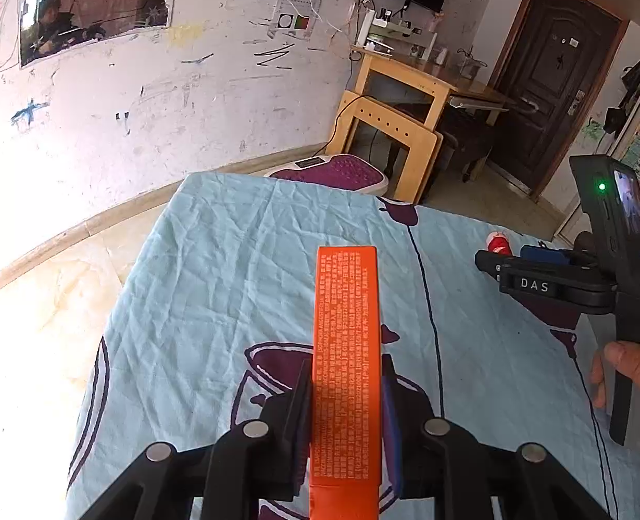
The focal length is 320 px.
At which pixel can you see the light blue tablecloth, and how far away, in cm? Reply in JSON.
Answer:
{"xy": [219, 278], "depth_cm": 20.3}

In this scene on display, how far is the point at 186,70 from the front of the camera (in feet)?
3.453

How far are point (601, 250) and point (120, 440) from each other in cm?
29.2

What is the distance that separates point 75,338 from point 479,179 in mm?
2762

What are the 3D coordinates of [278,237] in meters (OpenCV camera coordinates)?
(-0.031, -0.017, 0.241)

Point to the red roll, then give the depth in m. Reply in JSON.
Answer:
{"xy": [500, 244], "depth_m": 0.268}

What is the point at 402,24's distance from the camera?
1.509 metres

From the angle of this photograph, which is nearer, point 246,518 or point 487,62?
point 246,518

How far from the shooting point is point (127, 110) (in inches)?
38.91

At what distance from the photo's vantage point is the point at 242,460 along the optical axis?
0.061 metres

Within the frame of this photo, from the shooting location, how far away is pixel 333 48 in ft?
4.706

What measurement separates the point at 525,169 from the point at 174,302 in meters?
3.049

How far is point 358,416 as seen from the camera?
0.093 m

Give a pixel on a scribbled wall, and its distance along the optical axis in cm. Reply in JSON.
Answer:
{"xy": [110, 106], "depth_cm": 92.2}

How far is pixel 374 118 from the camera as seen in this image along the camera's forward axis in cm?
163.2

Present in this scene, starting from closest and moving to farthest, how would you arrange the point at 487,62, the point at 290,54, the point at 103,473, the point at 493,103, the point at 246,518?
the point at 246,518 → the point at 103,473 → the point at 290,54 → the point at 493,103 → the point at 487,62

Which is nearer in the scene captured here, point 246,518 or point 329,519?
point 246,518

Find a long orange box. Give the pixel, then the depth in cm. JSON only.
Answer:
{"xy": [345, 351], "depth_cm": 10.6}

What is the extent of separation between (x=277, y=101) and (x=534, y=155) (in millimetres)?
2238

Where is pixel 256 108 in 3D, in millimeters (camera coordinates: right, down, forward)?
(-317, -746, 1428)

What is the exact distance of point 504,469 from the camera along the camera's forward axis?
54 millimetres
